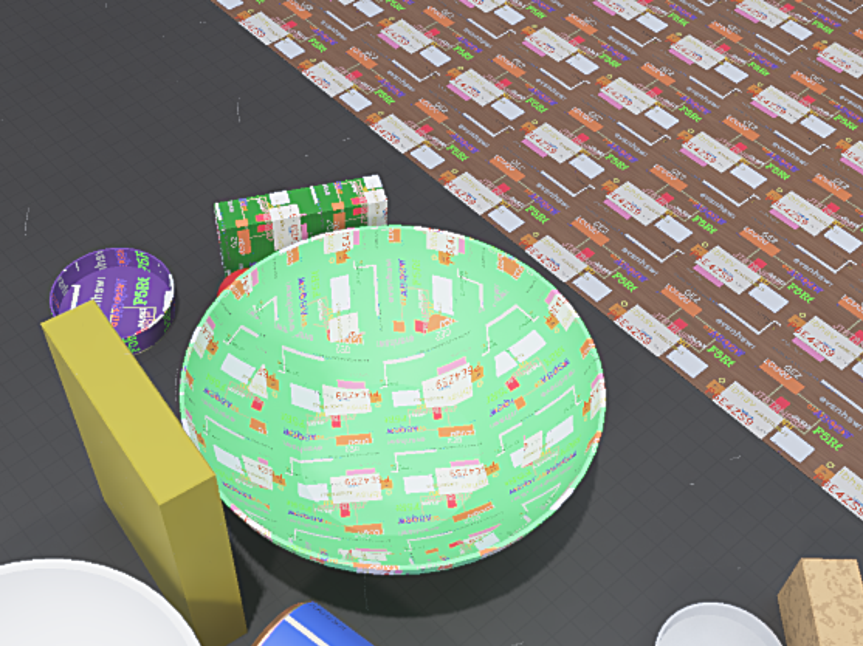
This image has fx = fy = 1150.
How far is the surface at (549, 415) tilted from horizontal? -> 51 degrees
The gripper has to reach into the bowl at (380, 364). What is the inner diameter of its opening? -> 22 centimeters
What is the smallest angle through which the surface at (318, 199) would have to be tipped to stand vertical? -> 90 degrees
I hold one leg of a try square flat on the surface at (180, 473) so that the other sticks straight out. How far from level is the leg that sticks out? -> 90 degrees
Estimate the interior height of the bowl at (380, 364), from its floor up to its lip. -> 8 centimeters
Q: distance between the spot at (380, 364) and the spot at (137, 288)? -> 17 centimeters
